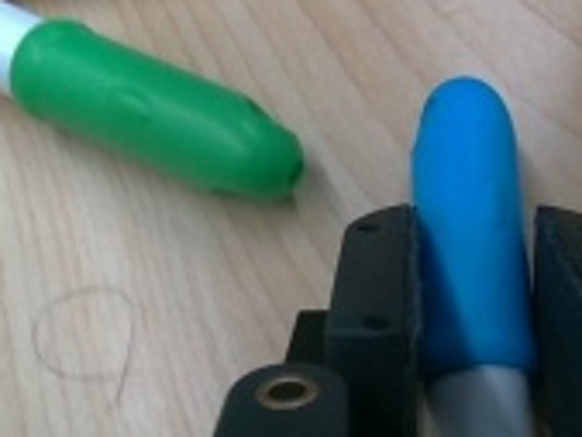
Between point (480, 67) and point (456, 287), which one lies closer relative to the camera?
point (456, 287)

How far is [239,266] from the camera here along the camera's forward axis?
119mm

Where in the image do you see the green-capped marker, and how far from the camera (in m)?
(149, 111), 0.115 m

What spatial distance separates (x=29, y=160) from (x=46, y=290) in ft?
0.081

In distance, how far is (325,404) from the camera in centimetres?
6.6

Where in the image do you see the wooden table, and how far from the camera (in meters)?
(201,304), 0.117 meters

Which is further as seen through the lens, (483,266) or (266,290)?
(266,290)

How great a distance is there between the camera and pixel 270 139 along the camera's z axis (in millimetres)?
111

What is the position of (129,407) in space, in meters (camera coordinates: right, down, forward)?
(-0.022, 0.027, 0.111)

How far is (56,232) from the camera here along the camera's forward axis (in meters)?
0.126

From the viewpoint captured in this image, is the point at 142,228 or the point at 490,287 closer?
the point at 490,287

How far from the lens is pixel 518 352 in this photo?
84 mm

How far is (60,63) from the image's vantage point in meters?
0.121

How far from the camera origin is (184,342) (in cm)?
11.4

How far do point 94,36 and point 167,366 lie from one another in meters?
0.053

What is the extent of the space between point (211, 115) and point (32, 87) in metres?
0.030

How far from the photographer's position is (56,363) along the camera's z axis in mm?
116

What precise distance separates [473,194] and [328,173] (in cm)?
3.7

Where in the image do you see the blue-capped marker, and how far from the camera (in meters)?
(470,256), 0.088 meters

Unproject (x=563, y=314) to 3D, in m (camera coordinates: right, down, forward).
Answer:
(0.030, 0.011, 0.078)
